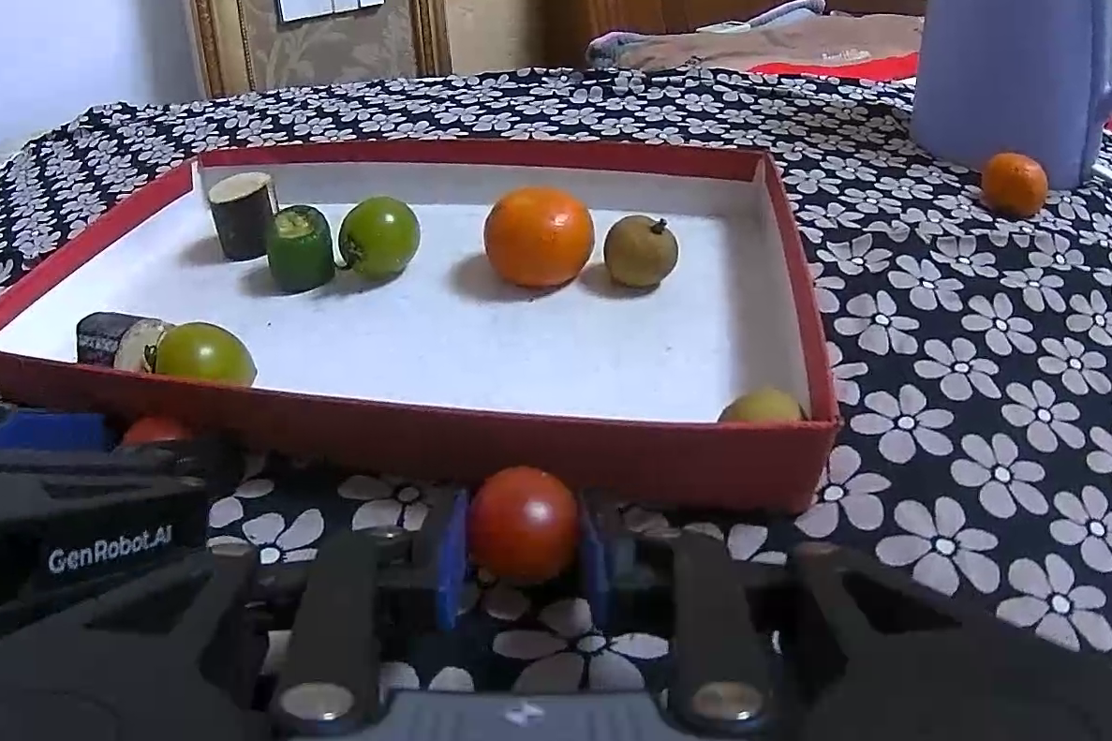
Let me check the distance from the blue pitcher @ column 1013, row 65 to the red tray @ column 451, row 374. I need it in inches. Round it. Format: JSON -> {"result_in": 16}
Range to the blue pitcher @ column 1013, row 65? I need it in inches. Round it. Format: JSON -> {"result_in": 14}
Check whether the small orange @ column 540, row 229 measures more than 3.4 inches from side to side. Format: JSON -> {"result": false}
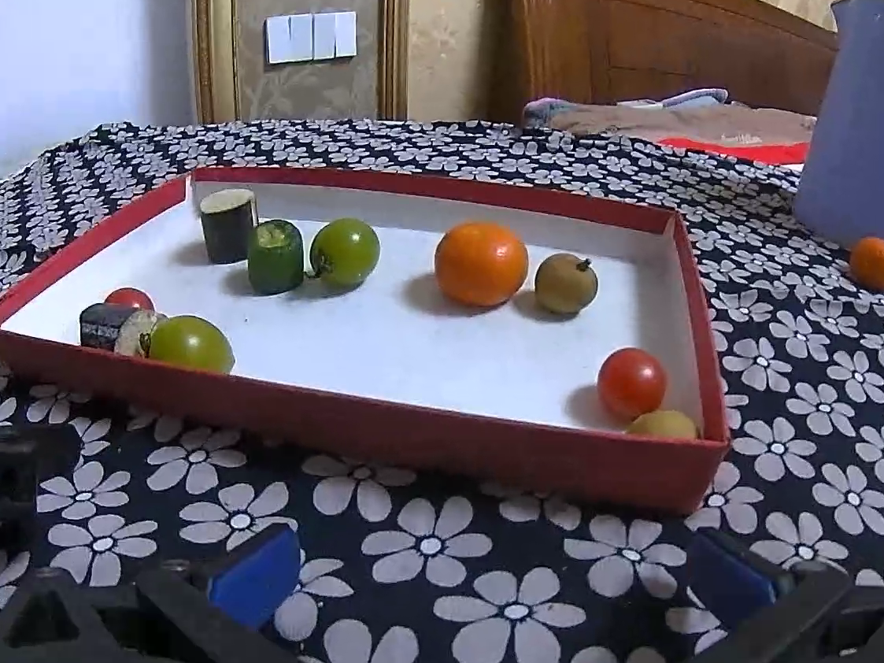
Let me check the distance from the red tomato @ column 630, row 377 to the wooden headboard @ column 599, row 25. I need it in inches. Round it. Format: JSON -> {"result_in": 51}
Range to the red tomato @ column 630, row 377? I need it in inches. Round it. Format: JSON -> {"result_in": 8}
